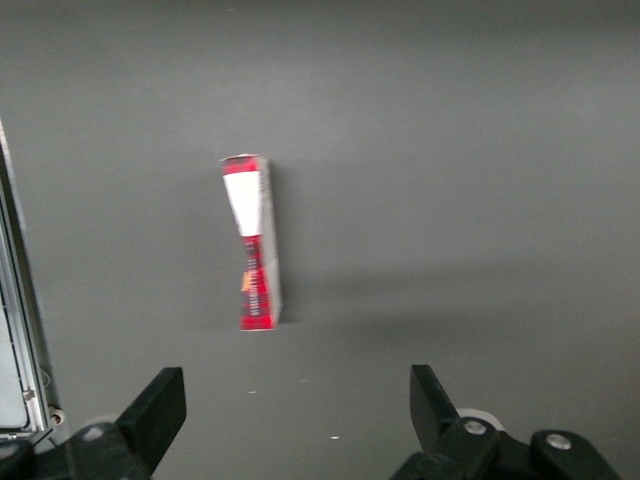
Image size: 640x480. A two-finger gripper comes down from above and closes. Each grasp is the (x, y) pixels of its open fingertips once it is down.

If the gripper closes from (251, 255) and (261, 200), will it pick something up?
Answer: No

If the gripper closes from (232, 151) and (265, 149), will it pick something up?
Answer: No

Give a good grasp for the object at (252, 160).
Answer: [[240, 244], [273, 242]]

